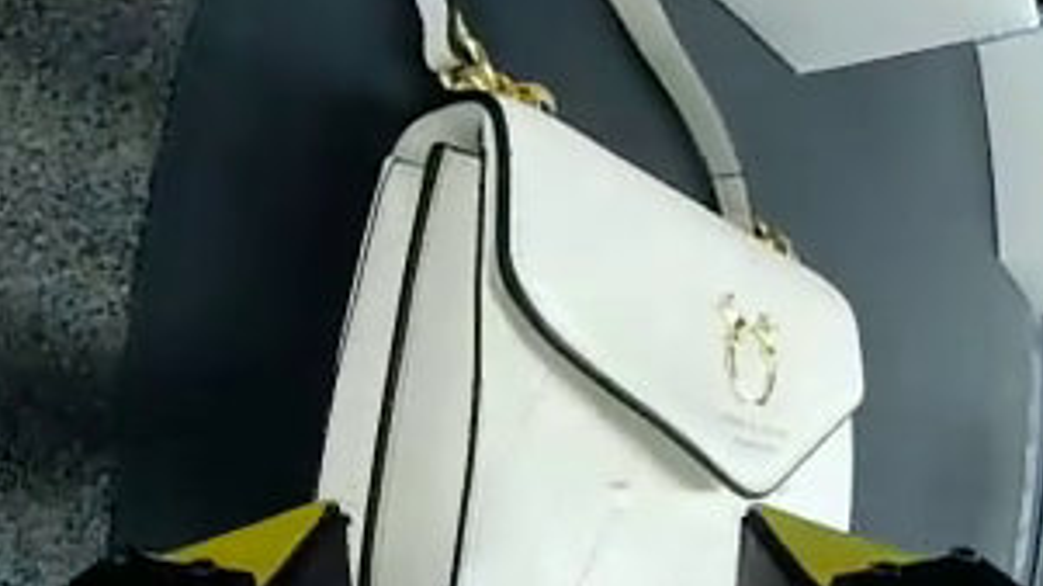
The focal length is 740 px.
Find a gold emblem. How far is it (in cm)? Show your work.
Location: (753, 338)
Edges: (749, 316), (755, 402)
Size in pixels = sqrt((755 - 749)^2 + (402 - 316)^2) = 86 px
Actual size: about 2.6 cm
Distance from the camera = focal length * actual size / size in pixels = 740 * 2.6 / 86 = 22.4 cm
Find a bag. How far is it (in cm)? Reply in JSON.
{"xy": [590, 369], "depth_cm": 16.1}
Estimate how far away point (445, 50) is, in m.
0.204
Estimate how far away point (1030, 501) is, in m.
1.008
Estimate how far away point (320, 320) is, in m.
0.186
